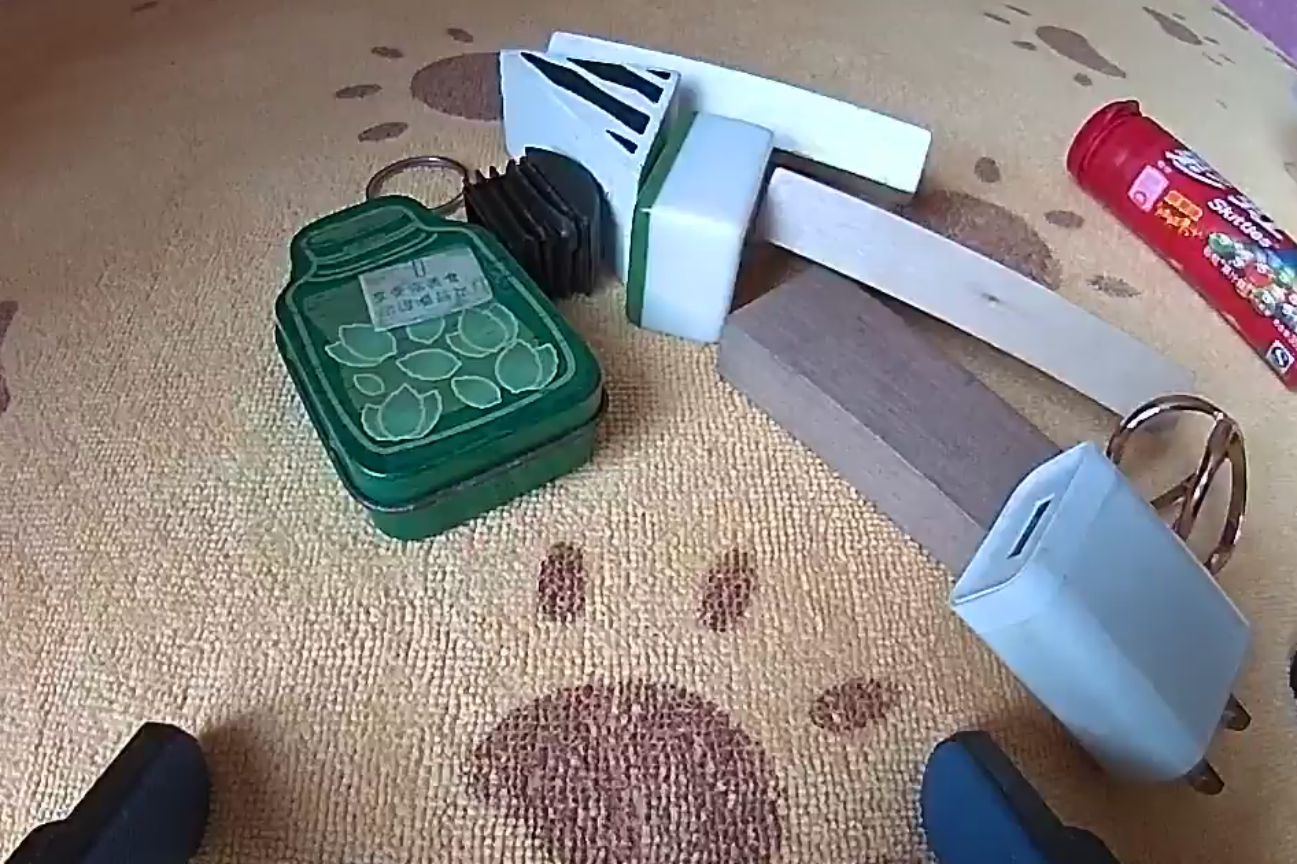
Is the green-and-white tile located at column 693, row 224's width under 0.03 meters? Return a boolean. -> true
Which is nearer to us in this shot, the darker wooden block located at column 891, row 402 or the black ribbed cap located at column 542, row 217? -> the darker wooden block
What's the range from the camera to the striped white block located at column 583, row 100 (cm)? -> ~15.4 centimeters
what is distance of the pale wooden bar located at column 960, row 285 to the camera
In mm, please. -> ~136 millimeters
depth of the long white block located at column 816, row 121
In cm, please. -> ~16.2 centimeters
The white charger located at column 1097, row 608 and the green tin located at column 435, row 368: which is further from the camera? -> the green tin
